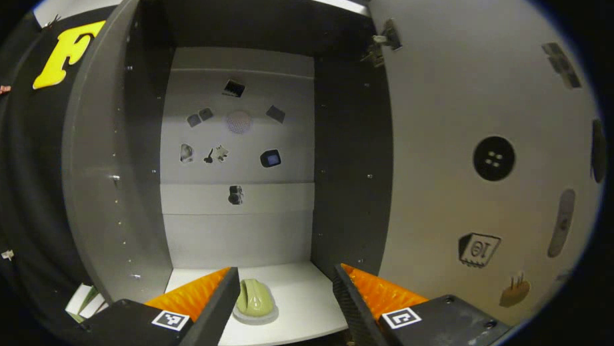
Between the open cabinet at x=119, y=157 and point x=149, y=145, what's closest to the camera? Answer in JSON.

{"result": "open cabinet at x=119, y=157"}

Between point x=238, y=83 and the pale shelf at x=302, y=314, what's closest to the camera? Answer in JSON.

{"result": "pale shelf at x=302, y=314"}

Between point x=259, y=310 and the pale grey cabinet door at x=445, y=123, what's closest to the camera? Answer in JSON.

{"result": "pale grey cabinet door at x=445, y=123"}

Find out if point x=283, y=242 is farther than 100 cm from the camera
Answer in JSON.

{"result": false}

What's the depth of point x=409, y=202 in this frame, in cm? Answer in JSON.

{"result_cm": 23}

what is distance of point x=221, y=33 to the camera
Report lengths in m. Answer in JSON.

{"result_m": 0.32}

